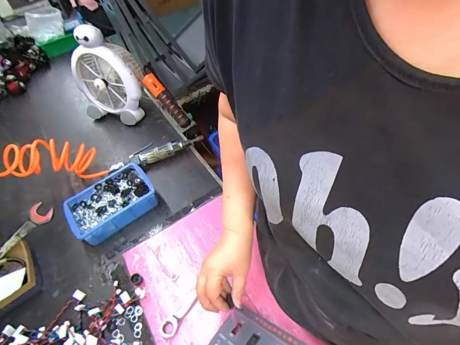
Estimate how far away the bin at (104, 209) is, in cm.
67.7
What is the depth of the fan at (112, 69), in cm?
86.8
